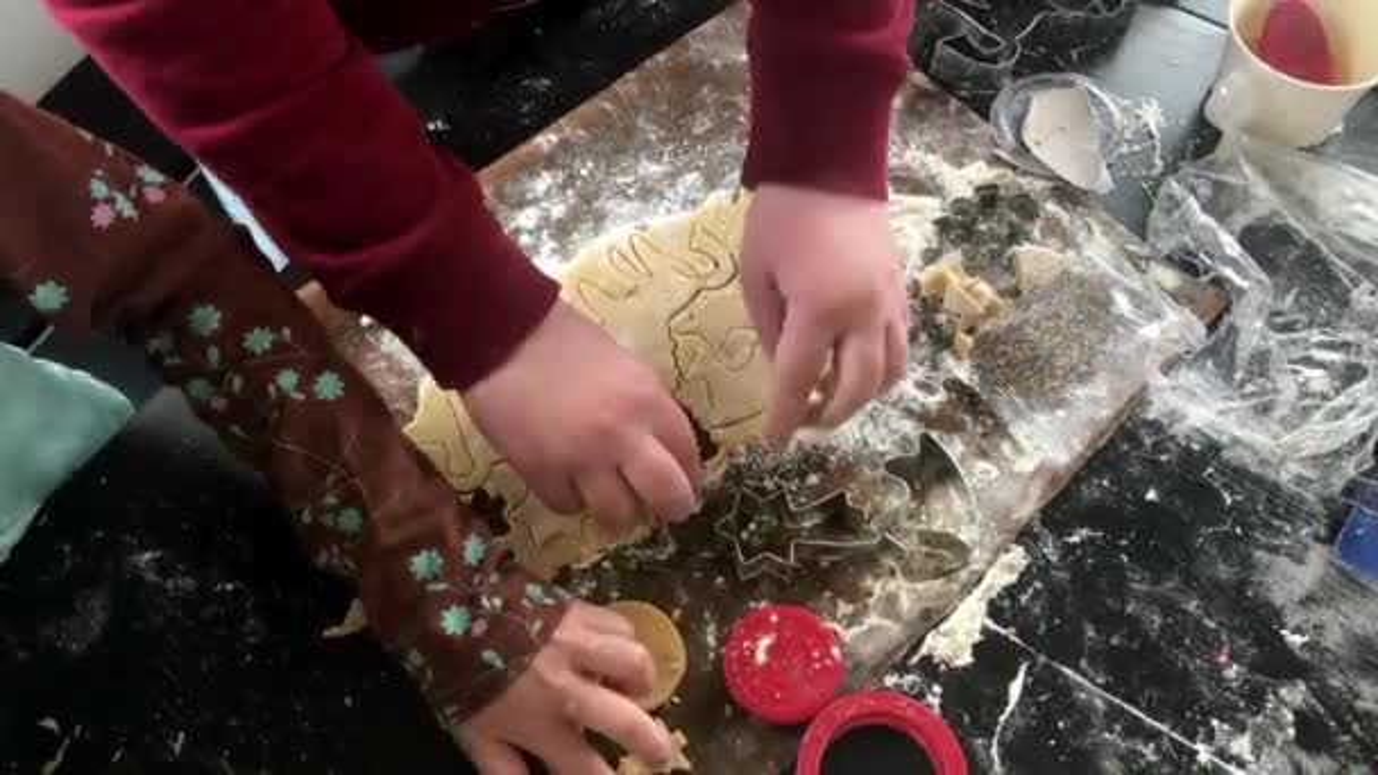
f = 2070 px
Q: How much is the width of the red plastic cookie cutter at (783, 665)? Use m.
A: About 0.060 meters.
